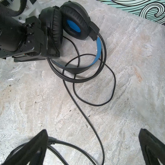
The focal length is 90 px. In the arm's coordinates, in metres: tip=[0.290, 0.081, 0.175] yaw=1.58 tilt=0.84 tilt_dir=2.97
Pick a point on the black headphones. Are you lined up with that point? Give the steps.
Black headphones: at (74, 24)
Going straight down, the gripper lands at: (80, 124)
Offset right in the picture: about -0.030 m
Offset up in the picture: about 0.260 m
Picture right, in the arm's axes = (cos(yaw), sin(yaw)) = (cos(1.58), sin(1.58)) = (-0.009, 1.000)
Picture up, in the arm's axes = (-sin(yaw), cos(yaw)) = (-1.000, -0.009)
Move = offset right * picture right + offset up * picture up = -0.030 * (-0.009, 1.000) + 0.260 * (-1.000, -0.009) = (-0.260, -0.032) m
Target = tip + move = (0.290, 0.081) + (-0.260, -0.032) = (0.030, 0.049) m
Distance to move = sqrt((-0.260)^2 + (-0.032)^2) = 0.262 m
Lined up (within 0.02 m)? 0.262 >= 0.02, so no
